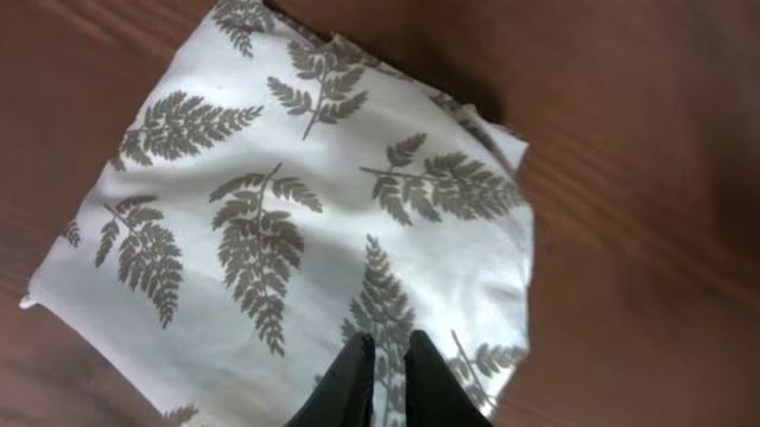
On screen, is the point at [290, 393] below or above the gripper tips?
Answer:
below
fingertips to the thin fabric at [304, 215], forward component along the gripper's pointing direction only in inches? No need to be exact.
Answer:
4in
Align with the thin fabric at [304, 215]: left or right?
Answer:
left
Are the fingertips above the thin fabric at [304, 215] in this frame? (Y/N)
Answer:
N
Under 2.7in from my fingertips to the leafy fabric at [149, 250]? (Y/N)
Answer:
N
